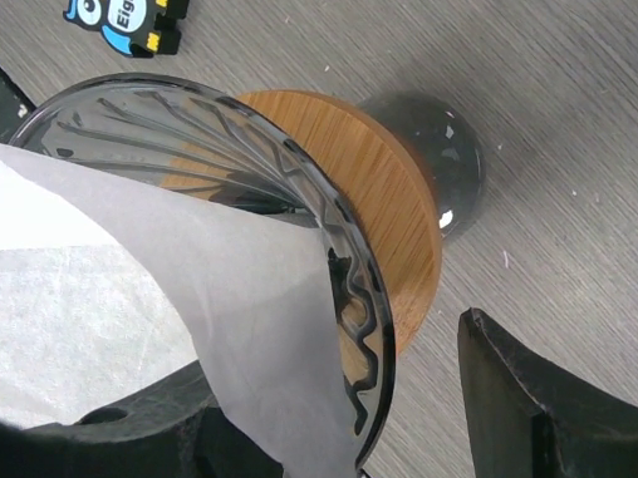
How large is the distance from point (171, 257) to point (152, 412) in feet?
0.089

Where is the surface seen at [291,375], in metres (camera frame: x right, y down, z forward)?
(-0.005, 0.027, 0.107)

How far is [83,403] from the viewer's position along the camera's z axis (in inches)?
5.22

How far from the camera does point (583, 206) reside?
26.6cm

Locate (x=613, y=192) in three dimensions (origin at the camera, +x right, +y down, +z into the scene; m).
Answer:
(0.149, -0.024, 0.258)

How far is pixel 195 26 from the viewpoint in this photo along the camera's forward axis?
13.08 inches

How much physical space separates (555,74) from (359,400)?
206mm

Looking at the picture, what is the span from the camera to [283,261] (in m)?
0.112

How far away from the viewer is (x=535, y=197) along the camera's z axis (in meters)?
0.275

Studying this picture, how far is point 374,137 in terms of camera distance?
155mm

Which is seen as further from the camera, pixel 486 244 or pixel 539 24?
pixel 486 244

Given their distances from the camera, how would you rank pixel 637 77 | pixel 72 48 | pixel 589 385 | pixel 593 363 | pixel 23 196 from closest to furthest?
pixel 589 385
pixel 23 196
pixel 637 77
pixel 593 363
pixel 72 48

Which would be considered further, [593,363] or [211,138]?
[593,363]

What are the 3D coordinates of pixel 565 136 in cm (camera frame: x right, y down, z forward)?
(12.4, -5.2, 26.0)

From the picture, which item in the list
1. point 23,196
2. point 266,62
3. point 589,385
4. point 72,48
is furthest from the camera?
point 72,48

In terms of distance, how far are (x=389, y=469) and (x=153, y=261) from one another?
32.0 centimetres

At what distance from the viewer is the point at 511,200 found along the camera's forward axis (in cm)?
28.0

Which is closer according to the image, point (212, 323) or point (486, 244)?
point (212, 323)

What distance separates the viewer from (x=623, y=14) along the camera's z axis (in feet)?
0.773

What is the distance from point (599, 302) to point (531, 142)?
0.094 metres

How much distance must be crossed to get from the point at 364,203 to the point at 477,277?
0.161 m

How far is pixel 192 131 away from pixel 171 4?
22.5 cm

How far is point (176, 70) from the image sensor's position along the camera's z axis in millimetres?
346
